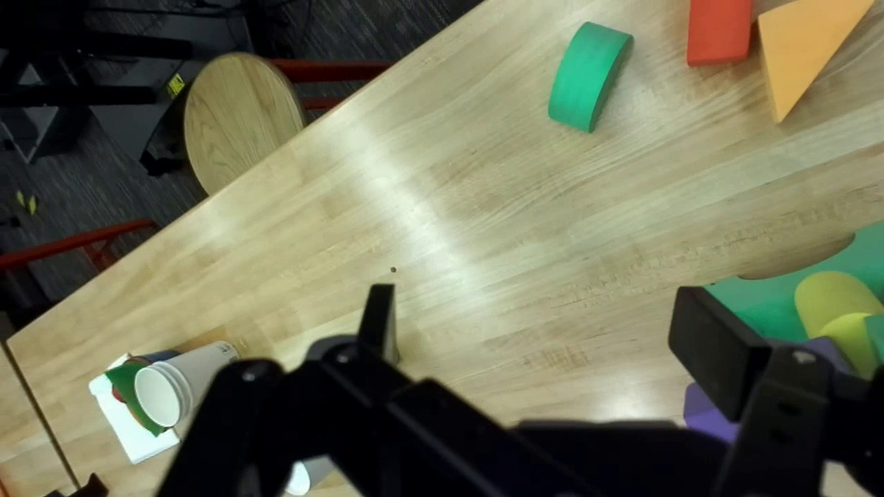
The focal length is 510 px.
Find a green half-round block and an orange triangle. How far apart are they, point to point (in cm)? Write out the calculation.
Green half-round block: pixel (599, 47), depth ≈ 37.8 cm
Orange triangle: pixel (805, 28), depth ≈ 32.0 cm
Difference across the image ≈ 11.2 cm
Depth difference = 37.8 - 32.0 = 5.8 cm
Distance = sqrt(difference across the image^2 + depth difference^2) = sqrt(11.2^2 + 5.8^2) = 12.6 cm
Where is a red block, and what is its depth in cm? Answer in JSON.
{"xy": [719, 23], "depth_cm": 33.7}
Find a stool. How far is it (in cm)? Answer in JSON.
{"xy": [244, 109], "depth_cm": 98.2}
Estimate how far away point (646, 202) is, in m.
0.423
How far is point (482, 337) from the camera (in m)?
0.524
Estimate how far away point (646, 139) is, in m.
0.411
